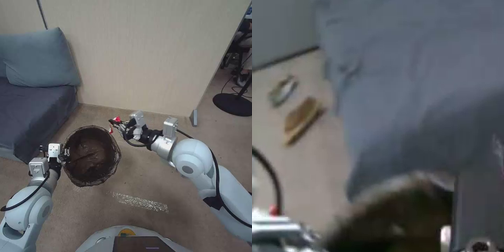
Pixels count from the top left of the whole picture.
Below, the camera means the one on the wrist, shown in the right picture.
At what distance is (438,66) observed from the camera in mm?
890

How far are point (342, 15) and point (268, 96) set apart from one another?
661 millimetres

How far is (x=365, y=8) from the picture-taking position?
133.9cm

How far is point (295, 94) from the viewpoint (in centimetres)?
185.8

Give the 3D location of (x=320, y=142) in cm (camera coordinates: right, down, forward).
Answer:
(-19.7, 4.6, 147.7)

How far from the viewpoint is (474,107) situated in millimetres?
767

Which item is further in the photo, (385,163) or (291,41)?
(291,41)

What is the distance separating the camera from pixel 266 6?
6.898ft

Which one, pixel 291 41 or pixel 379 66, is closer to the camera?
pixel 379 66

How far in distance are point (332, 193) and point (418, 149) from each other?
0.516m

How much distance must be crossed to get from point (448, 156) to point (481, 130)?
0.256ft

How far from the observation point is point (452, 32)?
1017 mm

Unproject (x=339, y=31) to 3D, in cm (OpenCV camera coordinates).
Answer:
(-10.6, -20.9, 122.0)

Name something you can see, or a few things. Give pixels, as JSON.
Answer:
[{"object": "trash bin", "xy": [398, 215]}]

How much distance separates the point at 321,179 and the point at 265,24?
105.3cm

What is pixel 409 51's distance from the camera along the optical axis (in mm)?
987

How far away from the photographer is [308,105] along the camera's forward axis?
1617 millimetres

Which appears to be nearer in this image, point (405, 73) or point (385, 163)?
point (385, 163)
